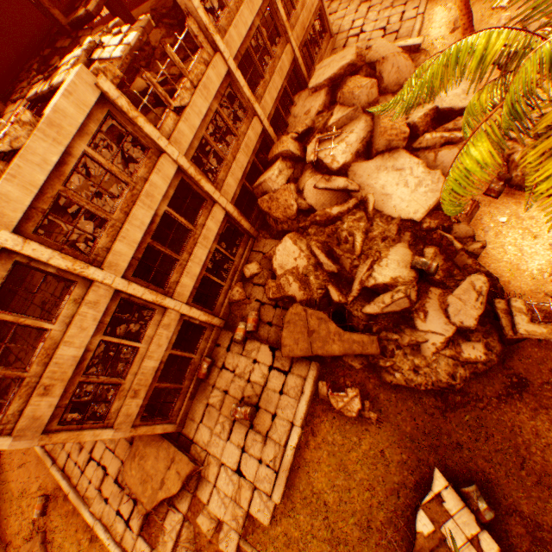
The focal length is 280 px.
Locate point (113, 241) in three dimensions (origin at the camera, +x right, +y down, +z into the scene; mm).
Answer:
(-5274, -1133, 8953)

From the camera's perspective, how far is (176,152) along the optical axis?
10.1m

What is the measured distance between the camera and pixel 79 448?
49.0 ft

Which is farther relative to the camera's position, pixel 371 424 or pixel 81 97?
pixel 371 424

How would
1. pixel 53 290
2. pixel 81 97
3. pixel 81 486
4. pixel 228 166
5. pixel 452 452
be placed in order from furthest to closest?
pixel 81 486, pixel 228 166, pixel 53 290, pixel 452 452, pixel 81 97

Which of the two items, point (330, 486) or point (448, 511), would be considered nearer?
point (448, 511)

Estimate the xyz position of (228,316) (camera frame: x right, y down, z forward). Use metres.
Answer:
(-2.41, 2.05, 14.14)

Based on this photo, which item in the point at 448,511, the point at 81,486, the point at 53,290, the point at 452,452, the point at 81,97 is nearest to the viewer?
the point at 81,97

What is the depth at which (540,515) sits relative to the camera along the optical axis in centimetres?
749

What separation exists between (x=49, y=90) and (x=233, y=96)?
887cm

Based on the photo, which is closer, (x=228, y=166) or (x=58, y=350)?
(x=58, y=350)

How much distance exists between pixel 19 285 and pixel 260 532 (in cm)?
1324

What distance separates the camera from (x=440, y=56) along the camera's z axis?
4914mm

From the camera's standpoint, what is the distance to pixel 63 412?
855cm

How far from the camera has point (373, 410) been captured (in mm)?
9734

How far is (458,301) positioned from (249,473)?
990 cm

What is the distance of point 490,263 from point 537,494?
23.1 feet

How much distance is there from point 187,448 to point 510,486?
1165 cm

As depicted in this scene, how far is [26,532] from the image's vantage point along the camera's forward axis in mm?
14852

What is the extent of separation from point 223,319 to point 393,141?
11222 mm

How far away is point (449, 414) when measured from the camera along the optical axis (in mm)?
9336

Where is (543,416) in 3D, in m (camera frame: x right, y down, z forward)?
(7.91, 4.14, 8.16)

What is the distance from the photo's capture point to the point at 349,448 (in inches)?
377
